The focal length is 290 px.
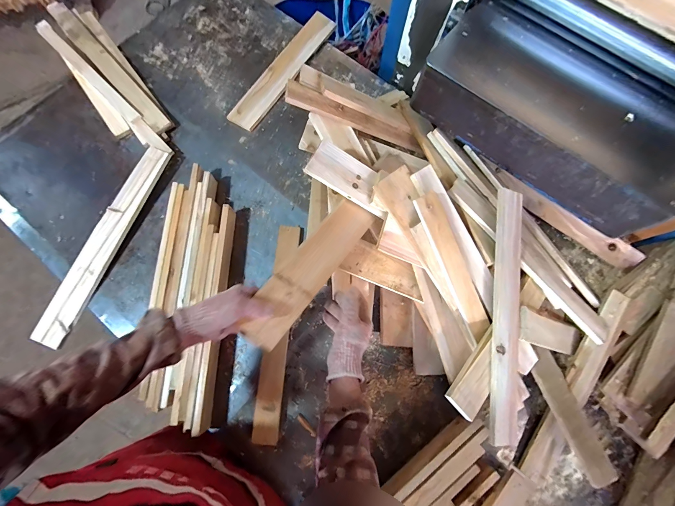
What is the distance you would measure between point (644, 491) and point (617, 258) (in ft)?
1.617

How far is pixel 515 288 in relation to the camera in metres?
0.578

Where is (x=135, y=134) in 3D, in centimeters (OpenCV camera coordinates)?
(-55.3, -32.5, 78.2)

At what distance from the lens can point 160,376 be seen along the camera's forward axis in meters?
0.586

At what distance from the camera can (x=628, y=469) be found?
0.601 metres

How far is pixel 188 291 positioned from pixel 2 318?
1581 mm

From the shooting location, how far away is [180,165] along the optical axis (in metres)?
0.778

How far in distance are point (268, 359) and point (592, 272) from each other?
83.2cm

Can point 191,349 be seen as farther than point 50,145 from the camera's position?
No

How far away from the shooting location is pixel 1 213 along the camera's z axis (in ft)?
2.494

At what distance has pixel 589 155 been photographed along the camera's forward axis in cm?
52.2

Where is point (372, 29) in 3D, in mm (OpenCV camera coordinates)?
(149, -947, 1215)

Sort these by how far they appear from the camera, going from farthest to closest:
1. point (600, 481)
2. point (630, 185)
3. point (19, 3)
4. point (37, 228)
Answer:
point (19, 3), point (37, 228), point (600, 481), point (630, 185)

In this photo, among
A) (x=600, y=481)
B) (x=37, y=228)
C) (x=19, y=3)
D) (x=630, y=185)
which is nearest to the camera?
(x=630, y=185)

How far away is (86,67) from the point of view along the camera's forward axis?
2.650ft

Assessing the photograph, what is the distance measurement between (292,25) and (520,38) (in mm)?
654

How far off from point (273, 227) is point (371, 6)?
1.085 meters

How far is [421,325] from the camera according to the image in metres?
0.663

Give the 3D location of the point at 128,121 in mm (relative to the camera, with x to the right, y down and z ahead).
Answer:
(-571, -359, 780)

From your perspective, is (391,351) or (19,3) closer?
(391,351)

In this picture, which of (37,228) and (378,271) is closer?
(378,271)

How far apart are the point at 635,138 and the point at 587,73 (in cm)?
15.8

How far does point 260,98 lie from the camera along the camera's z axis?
0.821m
